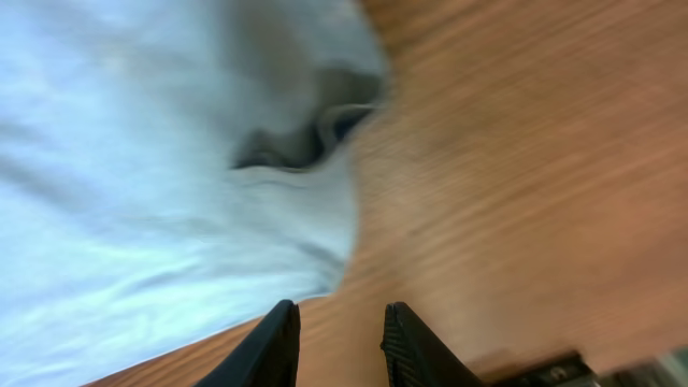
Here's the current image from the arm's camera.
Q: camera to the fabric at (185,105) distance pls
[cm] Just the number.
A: 13.7
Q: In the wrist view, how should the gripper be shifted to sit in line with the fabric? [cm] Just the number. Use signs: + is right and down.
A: (-6.2, -4.5)
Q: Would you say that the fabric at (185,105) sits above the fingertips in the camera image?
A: yes
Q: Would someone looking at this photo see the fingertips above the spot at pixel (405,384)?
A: yes
